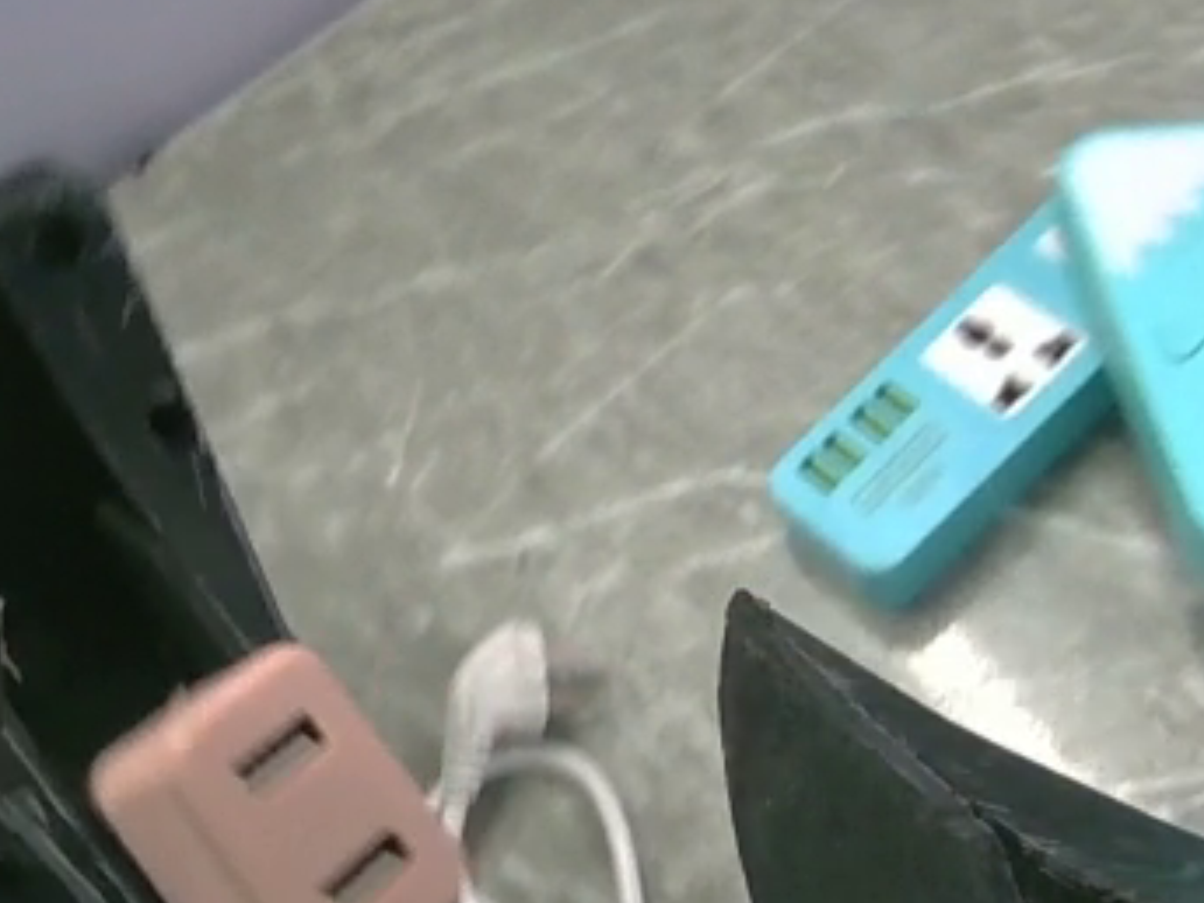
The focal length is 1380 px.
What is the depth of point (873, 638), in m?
0.413
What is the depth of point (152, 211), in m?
0.679
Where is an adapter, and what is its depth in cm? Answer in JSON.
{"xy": [971, 414], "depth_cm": 40.0}
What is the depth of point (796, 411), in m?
0.463
